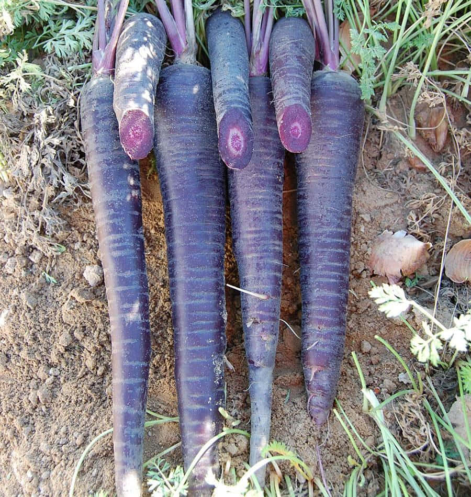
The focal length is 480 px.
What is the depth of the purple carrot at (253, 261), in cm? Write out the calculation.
Edges: (256, 0), (256, 462)
Actual span ≈ 31.7 cm
Span in the image = 462 - 0 = 462 px
Depth = focal length * actual span / span in the image = 480 * 31.7 / 462 = 32.9 cm
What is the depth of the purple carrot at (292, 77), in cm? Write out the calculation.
Edges: (292, 17), (292, 152)
Actual span ≈ 8.9 cm
Span in the image = 152 - 17 = 135 px
Depth = focal length * actual span / span in the image = 480 * 8.9 / 135 = 31.6 cm
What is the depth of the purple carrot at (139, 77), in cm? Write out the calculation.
Edges: (149, 13), (130, 158)
Actual span ≈ 9.1 cm
Span in the image = sqrt((149 - 130)^2 + (158 - 13)^2) = 146 px
Depth = focal length * actual span / span in the image = 480 * 9.1 / 146 = 29.9 cm
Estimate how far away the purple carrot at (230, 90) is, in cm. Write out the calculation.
Edges: (222, 10), (240, 170)
Actual span ≈ 10.2 cm
Span in the image = sqrt((240 - 222)^2 + (170 - 10)^2) = 161 px
Depth = focal length * actual span / span in the image = 480 * 10.2 / 161 = 30.4 cm
